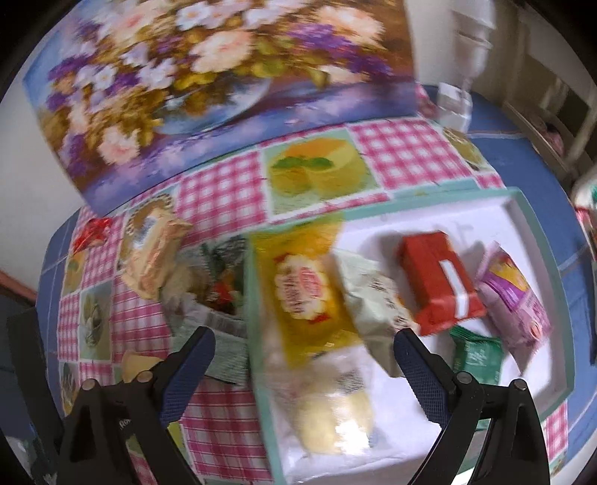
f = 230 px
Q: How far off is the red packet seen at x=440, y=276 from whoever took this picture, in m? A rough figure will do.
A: ~0.14 m
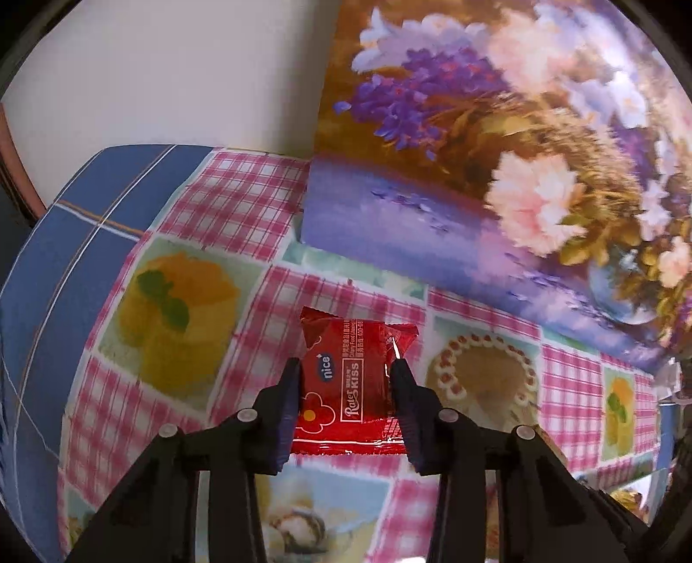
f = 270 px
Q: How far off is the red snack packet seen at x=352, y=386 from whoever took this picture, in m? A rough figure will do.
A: ~0.11 m
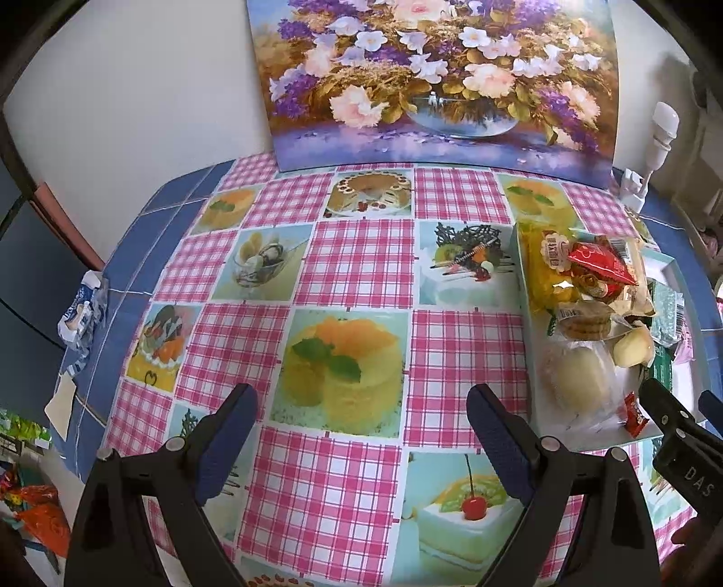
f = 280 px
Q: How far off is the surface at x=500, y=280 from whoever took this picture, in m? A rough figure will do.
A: ~0.26 m
